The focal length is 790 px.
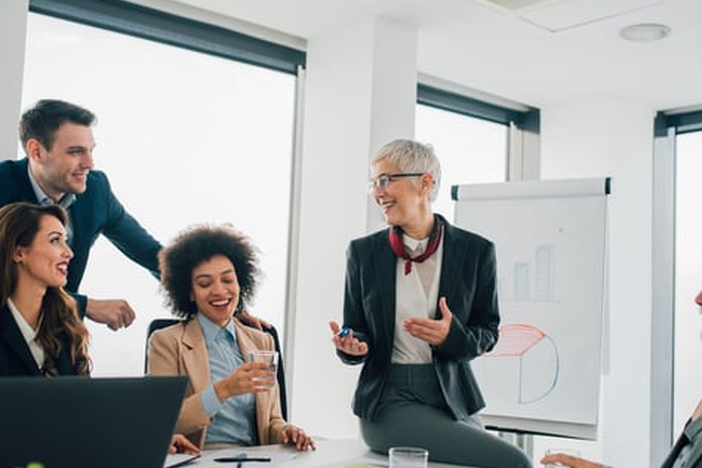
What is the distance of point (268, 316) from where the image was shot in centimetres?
423

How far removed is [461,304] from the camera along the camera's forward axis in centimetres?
244

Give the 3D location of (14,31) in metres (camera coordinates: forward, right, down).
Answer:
(2.99, -1.26, -0.76)

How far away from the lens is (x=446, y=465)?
2004mm

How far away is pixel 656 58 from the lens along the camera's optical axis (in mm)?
4378

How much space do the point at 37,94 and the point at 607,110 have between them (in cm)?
346

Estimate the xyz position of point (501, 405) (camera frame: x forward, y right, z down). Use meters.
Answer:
(4.07, 0.78, 0.89)

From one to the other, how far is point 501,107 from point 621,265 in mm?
1348

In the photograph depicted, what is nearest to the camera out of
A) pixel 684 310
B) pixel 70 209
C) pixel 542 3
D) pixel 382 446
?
pixel 382 446

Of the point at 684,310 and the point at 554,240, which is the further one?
the point at 684,310

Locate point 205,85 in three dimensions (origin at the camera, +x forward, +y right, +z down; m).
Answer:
(4.07, -0.75, -0.76)

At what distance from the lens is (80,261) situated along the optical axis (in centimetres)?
286

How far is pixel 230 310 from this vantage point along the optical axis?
2.48 metres

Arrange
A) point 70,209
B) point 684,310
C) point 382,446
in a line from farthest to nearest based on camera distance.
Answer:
point 684,310, point 70,209, point 382,446

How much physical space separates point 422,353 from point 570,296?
6.16 ft

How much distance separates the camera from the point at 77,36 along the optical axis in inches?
144

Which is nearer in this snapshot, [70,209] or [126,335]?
[70,209]

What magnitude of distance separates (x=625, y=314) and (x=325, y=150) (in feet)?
7.73

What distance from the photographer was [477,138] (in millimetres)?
5397

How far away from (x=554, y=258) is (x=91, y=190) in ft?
7.80

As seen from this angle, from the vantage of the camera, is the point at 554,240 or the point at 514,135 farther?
the point at 514,135

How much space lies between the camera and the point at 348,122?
4.03 m

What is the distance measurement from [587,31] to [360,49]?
3.83 ft
